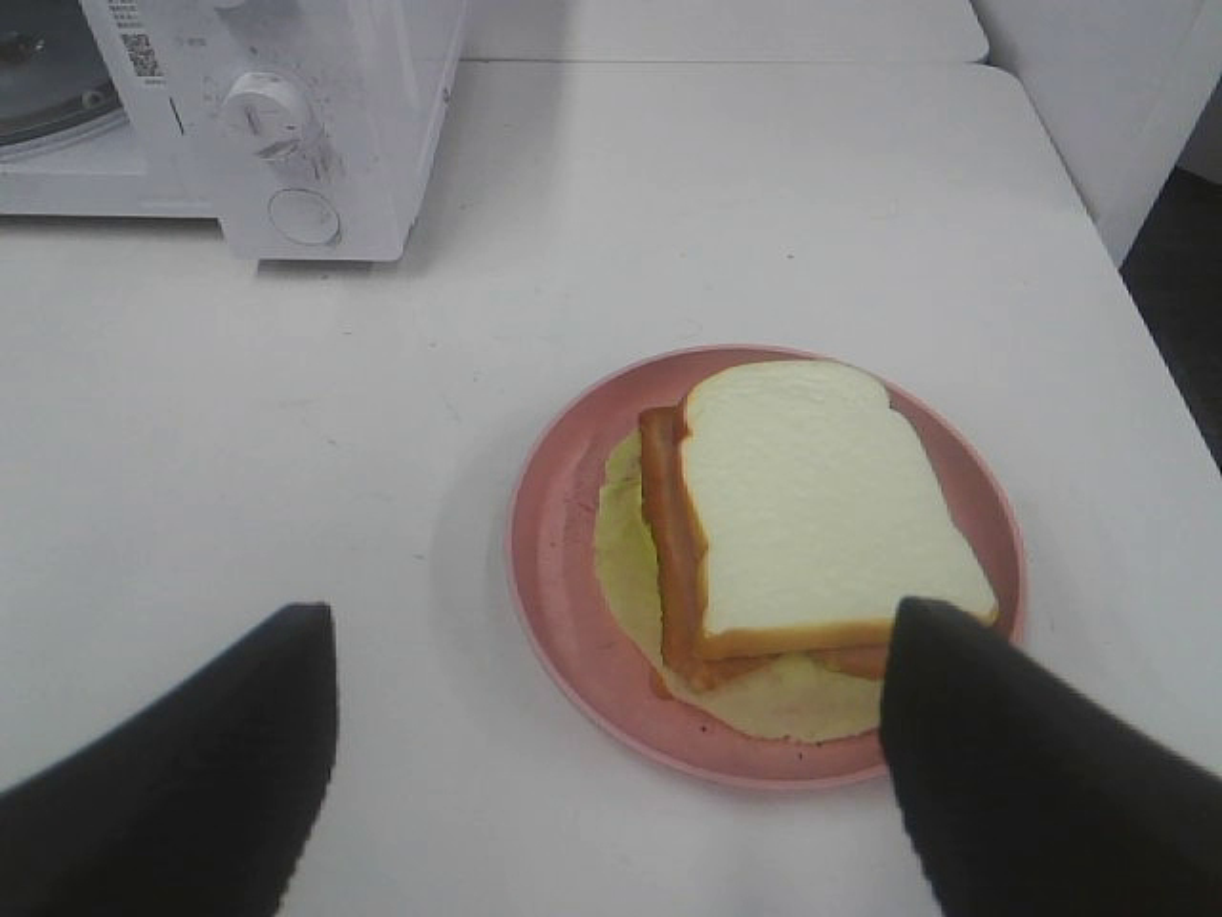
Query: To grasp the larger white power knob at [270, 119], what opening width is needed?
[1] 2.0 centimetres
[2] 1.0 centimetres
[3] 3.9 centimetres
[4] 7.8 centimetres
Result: [3]
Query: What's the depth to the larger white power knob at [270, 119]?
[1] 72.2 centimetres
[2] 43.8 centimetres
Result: [2]
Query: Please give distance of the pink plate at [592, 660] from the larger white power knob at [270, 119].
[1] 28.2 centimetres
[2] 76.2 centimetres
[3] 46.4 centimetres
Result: [1]
